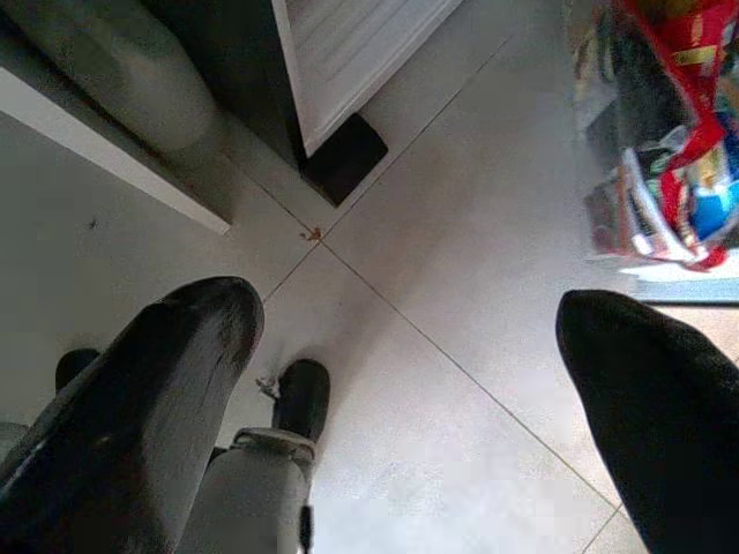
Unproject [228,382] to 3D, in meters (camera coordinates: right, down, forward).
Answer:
(-0.027, 0.021, 0.089)

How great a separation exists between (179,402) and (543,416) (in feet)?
2.246

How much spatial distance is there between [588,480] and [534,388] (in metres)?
0.143

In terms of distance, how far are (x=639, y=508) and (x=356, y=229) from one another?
0.615 metres

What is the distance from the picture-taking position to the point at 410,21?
641 millimetres

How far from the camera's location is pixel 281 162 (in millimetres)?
677

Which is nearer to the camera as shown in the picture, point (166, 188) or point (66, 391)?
point (66, 391)

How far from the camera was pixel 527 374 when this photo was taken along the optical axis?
2.183ft

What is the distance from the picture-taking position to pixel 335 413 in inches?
25.17

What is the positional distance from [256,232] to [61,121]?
0.390 meters

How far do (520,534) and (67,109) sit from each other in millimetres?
695

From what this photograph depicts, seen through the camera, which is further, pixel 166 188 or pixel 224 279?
pixel 166 188

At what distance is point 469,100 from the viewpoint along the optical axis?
2.271 ft

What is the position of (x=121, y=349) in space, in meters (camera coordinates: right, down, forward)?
(-0.035, 0.011, 0.065)

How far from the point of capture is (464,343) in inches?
26.29

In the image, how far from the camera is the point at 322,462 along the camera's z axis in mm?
630

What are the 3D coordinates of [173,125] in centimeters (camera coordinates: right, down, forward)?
(-23.4, -17.5, 55.7)

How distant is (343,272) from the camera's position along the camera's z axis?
0.650m

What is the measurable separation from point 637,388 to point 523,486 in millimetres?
645

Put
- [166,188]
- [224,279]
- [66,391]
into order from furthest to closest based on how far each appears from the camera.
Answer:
[166,188] > [224,279] > [66,391]

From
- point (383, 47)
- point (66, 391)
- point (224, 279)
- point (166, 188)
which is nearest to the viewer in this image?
point (66, 391)

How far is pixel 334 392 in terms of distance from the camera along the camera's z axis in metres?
0.642

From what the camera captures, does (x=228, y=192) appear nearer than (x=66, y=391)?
No
